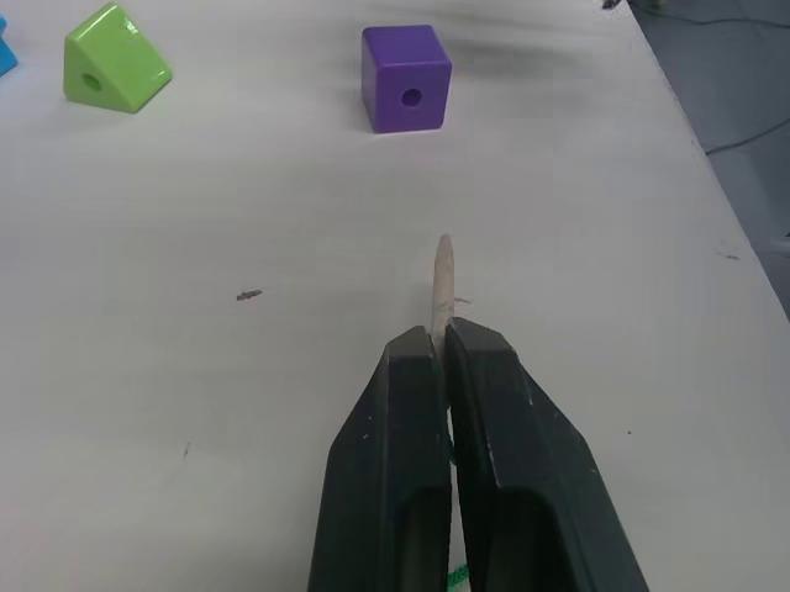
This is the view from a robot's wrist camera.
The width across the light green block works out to 4 centimeters.
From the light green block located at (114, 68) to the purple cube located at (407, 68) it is 11 centimeters.
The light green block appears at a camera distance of 18 centimeters.
